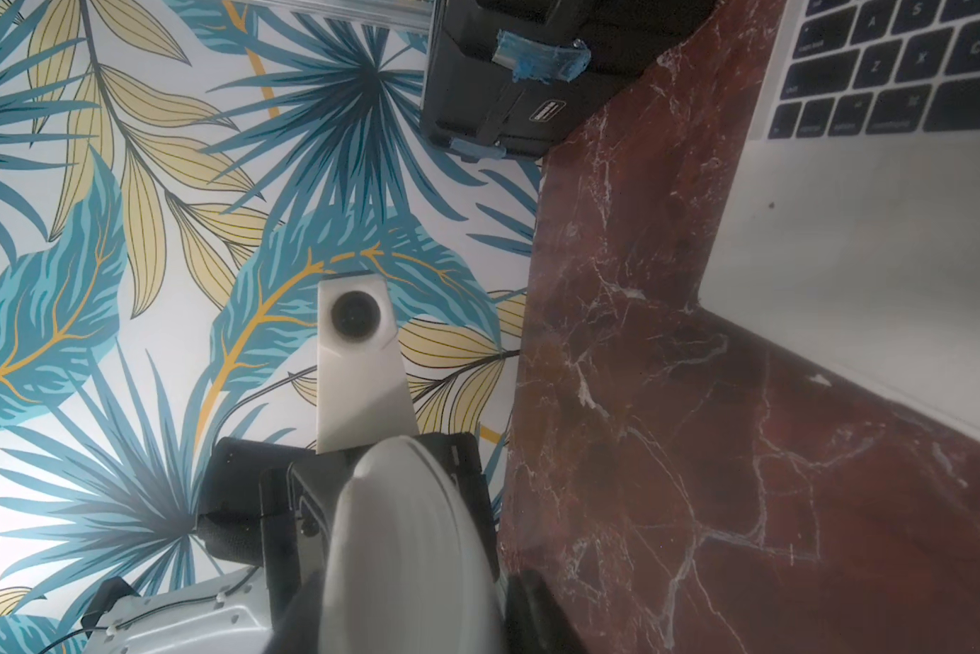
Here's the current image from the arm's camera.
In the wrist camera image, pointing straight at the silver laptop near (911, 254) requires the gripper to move up.
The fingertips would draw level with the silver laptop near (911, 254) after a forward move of 0.116 m.
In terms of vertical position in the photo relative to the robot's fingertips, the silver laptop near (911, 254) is further up.
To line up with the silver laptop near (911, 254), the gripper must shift right.
